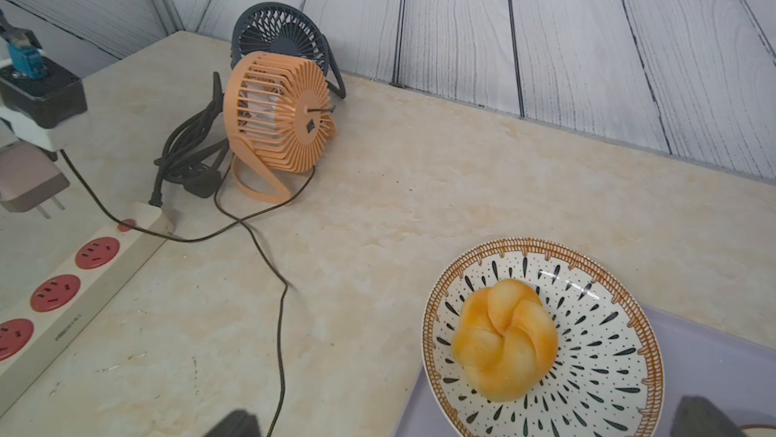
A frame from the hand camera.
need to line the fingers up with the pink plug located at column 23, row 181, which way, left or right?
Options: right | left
left
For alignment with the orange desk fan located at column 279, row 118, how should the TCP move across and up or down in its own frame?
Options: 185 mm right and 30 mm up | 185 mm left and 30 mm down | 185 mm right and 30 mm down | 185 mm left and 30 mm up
185 mm left and 30 mm down
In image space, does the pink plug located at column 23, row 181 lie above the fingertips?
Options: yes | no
yes
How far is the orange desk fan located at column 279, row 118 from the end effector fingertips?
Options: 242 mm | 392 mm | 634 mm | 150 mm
392 mm
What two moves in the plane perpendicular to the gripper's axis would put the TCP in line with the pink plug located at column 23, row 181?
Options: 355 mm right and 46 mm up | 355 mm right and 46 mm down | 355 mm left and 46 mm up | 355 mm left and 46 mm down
355 mm left and 46 mm down
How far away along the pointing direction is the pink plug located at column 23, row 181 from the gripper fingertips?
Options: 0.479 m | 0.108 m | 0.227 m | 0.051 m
0.227 m
